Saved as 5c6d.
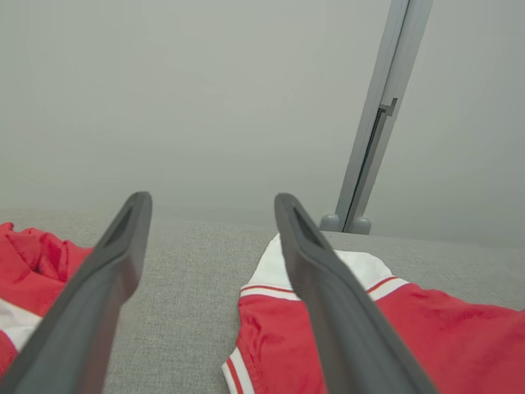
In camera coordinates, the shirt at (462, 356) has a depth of 0.27 m.
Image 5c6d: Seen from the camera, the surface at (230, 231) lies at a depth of 0.42 m.
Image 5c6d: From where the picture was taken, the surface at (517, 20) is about 0.60 m away.
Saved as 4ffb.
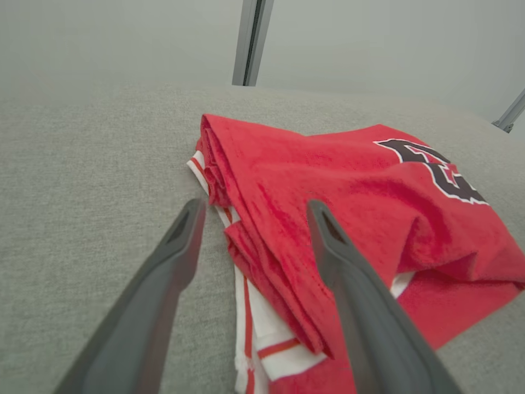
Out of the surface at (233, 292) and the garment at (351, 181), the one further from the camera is the garment at (351, 181).
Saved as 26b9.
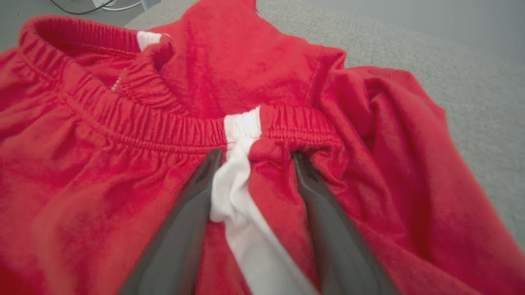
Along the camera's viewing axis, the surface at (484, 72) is 0.14 m out.
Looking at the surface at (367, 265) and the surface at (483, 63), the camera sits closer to the surface at (367, 265).
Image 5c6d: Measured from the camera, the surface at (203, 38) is 0.57 m away.
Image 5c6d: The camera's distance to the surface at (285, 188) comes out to 0.71 m.
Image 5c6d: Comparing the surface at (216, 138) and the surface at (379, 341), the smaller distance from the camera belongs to the surface at (379, 341).
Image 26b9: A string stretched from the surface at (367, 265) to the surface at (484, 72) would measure 0.18 m.
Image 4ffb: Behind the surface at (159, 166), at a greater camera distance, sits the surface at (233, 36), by 0.39 m.
